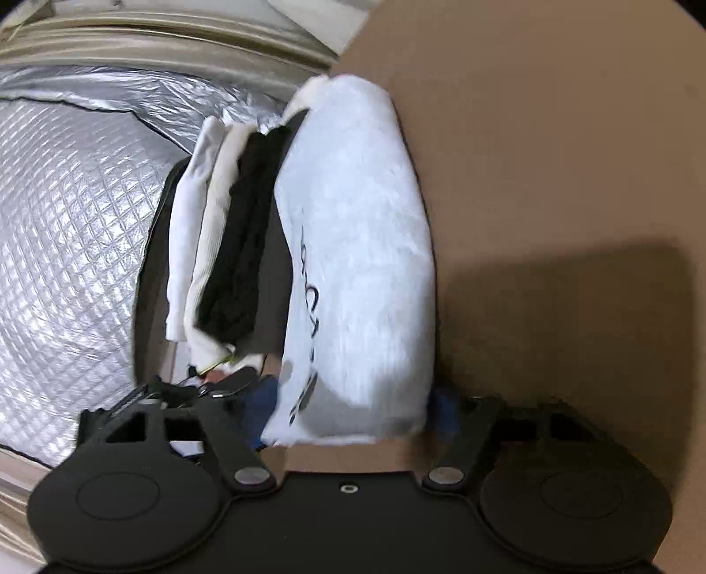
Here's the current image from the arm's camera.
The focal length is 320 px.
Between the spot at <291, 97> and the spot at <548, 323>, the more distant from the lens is the spot at <291, 97>.
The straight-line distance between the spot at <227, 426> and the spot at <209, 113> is 1237 millimetres.
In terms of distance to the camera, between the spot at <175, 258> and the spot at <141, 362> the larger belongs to the spot at <141, 362>.
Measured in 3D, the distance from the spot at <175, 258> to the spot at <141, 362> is 769 millimetres.
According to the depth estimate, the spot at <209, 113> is 955 millimetres from the camera.
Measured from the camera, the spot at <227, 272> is 403 millimetres away.
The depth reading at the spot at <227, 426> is 75 millimetres.
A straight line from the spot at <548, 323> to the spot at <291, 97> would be 1225 millimetres long.
